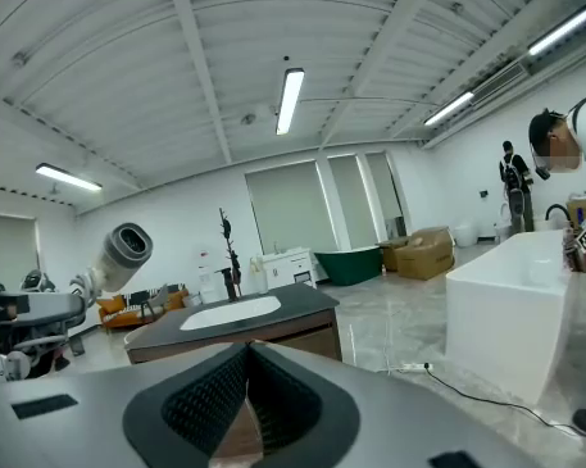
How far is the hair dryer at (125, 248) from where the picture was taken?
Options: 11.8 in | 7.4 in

7.4 in

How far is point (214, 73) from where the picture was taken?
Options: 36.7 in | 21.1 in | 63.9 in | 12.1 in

63.9 in

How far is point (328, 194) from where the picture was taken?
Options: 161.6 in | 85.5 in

161.6 in

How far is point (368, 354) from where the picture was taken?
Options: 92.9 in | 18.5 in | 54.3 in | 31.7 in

54.3 in

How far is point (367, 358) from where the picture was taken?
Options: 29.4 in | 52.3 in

52.3 in

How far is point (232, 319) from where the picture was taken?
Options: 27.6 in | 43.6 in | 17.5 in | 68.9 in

27.6 in

